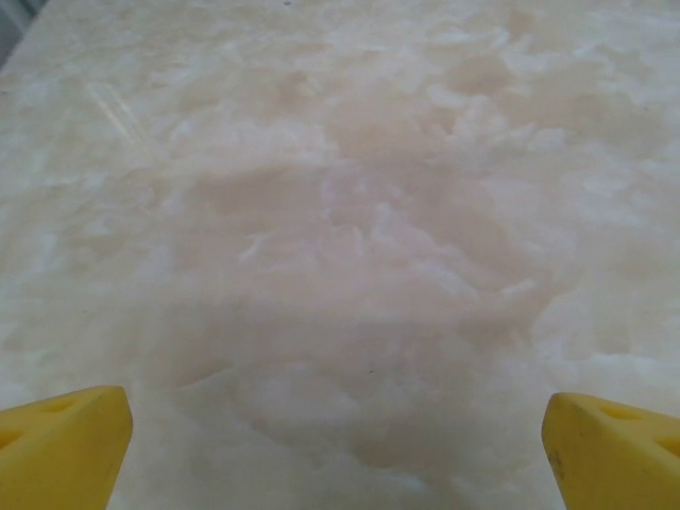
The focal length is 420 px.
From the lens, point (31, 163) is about twenty-six centimetres away.
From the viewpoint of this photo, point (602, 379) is fifteen centimetres away.
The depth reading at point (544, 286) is seventeen centimetres.
